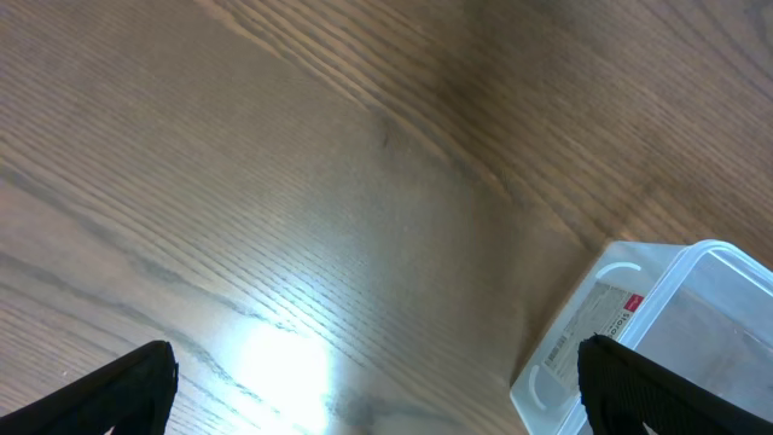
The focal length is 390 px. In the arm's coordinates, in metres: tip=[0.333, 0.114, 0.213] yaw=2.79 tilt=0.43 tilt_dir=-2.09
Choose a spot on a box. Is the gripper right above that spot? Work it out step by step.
Box: at (696, 322)
Spot straight below the gripper: (366, 252)
Gap right in the picture ~ 0.289 m
Gap up in the picture ~ -0.062 m
Picture right, in the arm's axes = (cos(yaw), sin(yaw)) = (cos(2.79), sin(2.79)) = (-0.939, 0.344)
Picture up, in the arm's axes = (-sin(yaw), cos(yaw)) = (-0.344, -0.939)
Move = gap right * picture right + gap up * picture up = 0.289 * (-0.939, 0.344) + (-0.062) * (-0.344, -0.939) = (-0.250, 0.158) m
New position = tip + move = (0.333, 0.114) + (-0.250, 0.158) = (0.083, 0.272) m
Length of the move = sqrt((-0.250)**2 + 0.158**2) = 0.296 m
Lined up (within 0.02 m)? 0.296 >= 0.02, so no
